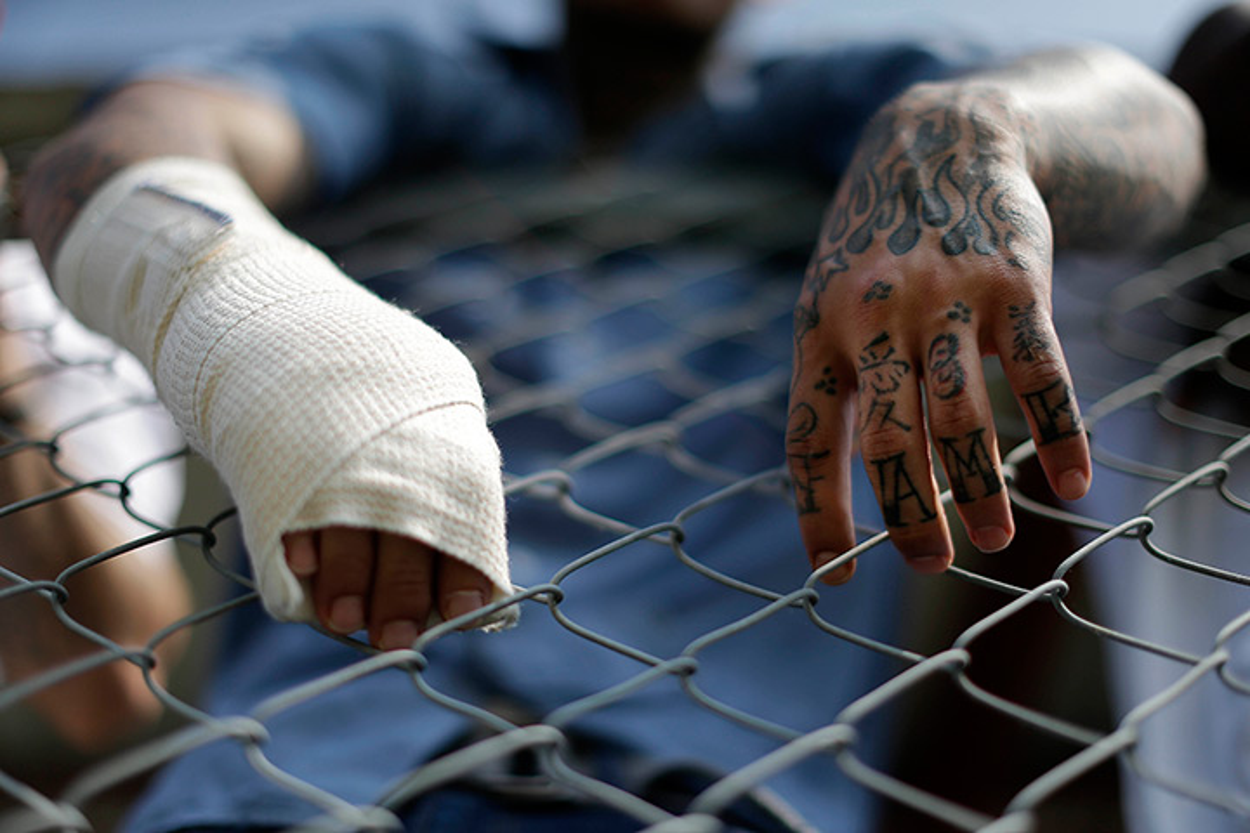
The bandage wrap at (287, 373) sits 48.8 cm from the camera.
